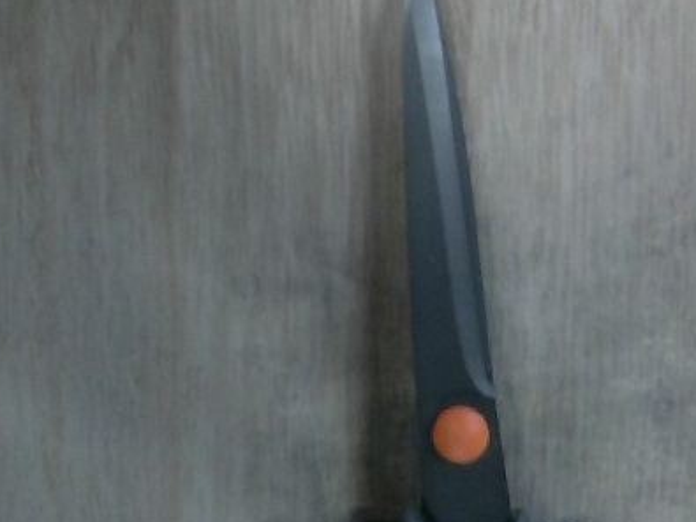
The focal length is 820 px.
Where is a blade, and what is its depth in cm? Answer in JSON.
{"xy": [462, 496], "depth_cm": 14.5}
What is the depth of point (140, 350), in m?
0.15
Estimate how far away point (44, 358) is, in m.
0.15
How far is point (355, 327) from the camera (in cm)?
15.1
